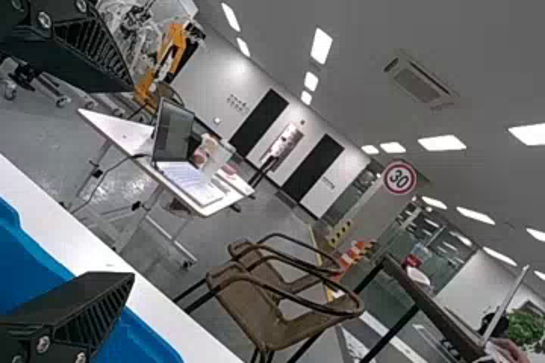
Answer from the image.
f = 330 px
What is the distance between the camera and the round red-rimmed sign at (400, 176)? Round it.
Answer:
4.66 m
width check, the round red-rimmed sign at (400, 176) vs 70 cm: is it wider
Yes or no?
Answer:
no
